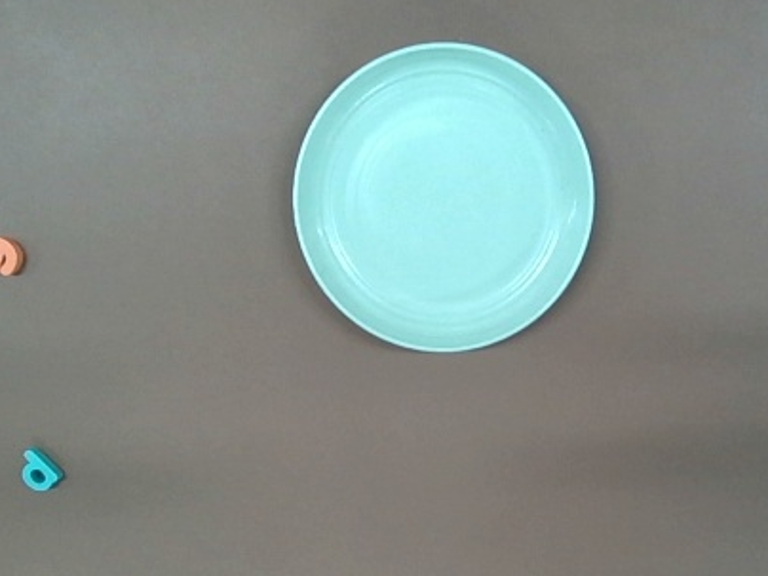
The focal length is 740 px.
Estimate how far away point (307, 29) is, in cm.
47.6
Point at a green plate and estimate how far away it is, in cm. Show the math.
Location: (329, 251)
Opposite edges: (443, 42), (443, 352)
Apparent span = 352 − 42 = 310 px
Actual span ≈ 19.9 cm
Distance from the camera = focal length × actual span / apparent span = 740 × 19.9 / 310 = 47.5 cm
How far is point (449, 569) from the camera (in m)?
0.588
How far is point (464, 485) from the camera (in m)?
0.567
